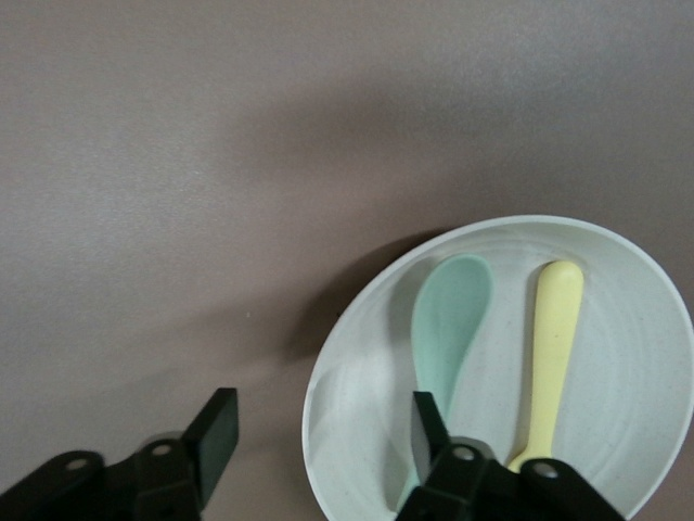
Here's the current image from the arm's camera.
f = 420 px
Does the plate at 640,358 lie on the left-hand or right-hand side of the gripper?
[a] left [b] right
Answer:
[b] right
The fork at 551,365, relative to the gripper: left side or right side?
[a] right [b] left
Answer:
[a] right
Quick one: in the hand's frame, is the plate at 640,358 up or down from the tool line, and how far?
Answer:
0.7 centimetres up
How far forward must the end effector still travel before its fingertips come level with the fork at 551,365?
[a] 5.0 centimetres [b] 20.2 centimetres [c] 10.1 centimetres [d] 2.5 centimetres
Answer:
[a] 5.0 centimetres
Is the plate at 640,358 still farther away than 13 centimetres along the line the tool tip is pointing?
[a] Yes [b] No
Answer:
[b] No
